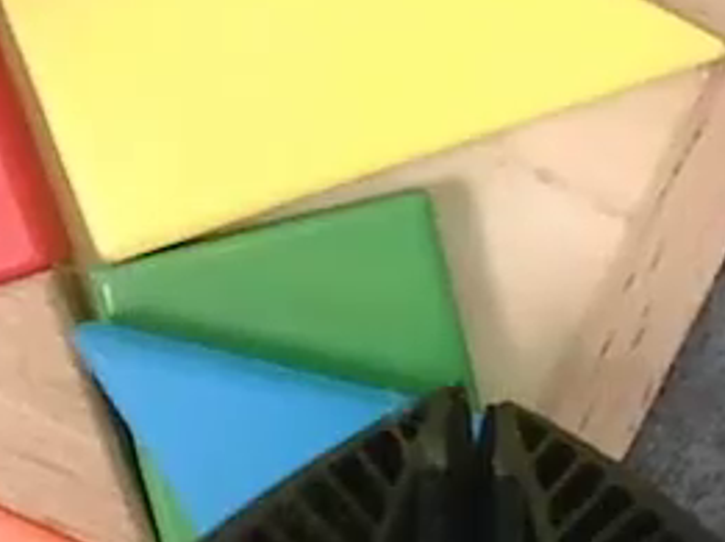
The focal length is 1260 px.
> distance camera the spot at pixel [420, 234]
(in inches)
5.2
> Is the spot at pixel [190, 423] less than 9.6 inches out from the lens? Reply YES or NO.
YES
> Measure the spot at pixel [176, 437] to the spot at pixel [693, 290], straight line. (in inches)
2.2
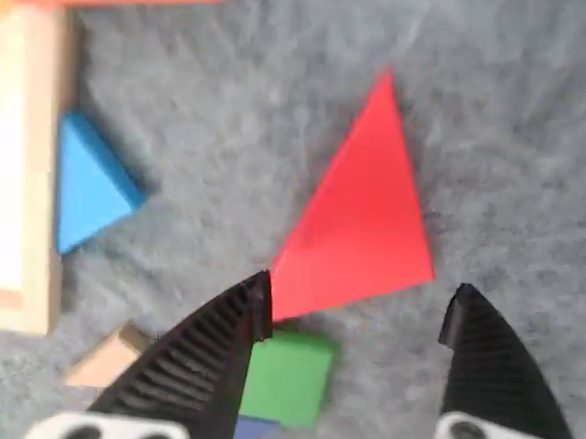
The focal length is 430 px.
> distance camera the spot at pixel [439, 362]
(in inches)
6.3
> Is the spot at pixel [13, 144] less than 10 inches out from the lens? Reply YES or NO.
YES
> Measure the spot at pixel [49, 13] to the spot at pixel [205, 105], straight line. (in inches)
1.8
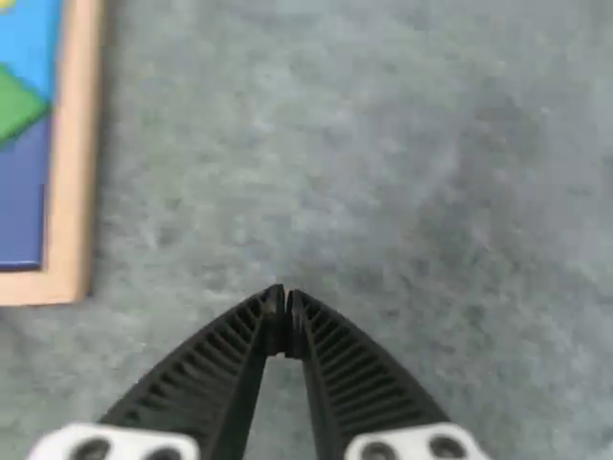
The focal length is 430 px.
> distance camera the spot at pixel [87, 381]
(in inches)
5.1
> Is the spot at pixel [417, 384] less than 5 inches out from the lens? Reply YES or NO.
YES
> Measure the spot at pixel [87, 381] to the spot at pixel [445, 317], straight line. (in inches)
4.4
